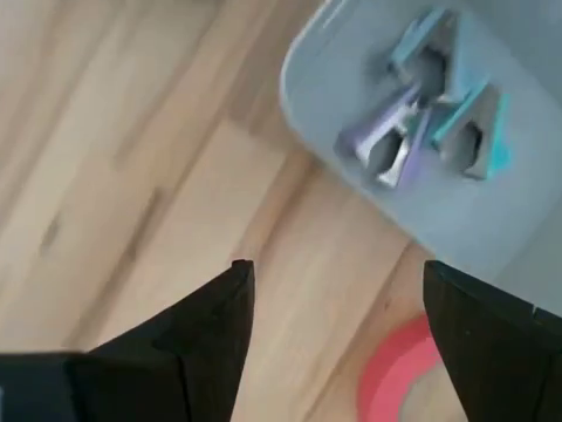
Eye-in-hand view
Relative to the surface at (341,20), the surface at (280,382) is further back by three centimetres.
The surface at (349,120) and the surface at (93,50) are fourteen centimetres apart.
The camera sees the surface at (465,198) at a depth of twenty-three centimetres.
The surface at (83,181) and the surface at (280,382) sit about sixteen centimetres from each other.
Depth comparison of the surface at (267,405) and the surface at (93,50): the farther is the surface at (267,405).
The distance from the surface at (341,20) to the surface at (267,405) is twenty-three centimetres.
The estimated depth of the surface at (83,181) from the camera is twenty-one centimetres.
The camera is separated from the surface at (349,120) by twenty-one centimetres.
